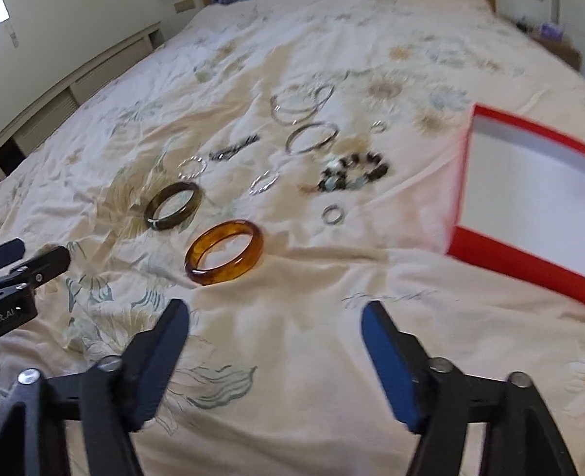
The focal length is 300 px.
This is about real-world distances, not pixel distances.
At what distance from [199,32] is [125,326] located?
1372mm

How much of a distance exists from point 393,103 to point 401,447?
0.395 meters

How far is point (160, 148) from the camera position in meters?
0.399

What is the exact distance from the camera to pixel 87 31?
114.1 cm

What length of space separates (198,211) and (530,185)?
36.8 centimetres

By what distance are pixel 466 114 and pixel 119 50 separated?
2043 millimetres

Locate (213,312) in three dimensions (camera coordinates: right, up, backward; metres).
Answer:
(-0.058, -0.056, -0.212)

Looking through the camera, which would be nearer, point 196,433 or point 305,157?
point 196,433

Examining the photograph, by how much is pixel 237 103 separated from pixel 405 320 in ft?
1.350

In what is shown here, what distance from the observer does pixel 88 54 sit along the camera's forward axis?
1211 mm

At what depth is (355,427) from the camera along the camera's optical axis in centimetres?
15.3

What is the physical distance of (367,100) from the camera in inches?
15.28

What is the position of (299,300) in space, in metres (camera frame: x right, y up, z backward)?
(0.005, -0.048, -0.227)

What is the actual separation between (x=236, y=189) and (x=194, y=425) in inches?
9.61

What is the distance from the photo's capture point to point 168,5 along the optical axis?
5.124 feet

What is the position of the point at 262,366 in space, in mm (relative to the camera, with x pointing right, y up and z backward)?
(-20, -87, -189)

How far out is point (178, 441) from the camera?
15.8cm

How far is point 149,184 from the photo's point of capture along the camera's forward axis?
14.06 inches

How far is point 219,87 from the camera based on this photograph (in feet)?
1.550

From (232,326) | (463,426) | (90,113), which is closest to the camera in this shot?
(463,426)

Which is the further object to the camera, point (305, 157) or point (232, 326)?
point (305, 157)

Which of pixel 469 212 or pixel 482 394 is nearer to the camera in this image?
pixel 482 394

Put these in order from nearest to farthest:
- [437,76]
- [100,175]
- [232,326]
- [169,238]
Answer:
1. [232,326]
2. [169,238]
3. [100,175]
4. [437,76]
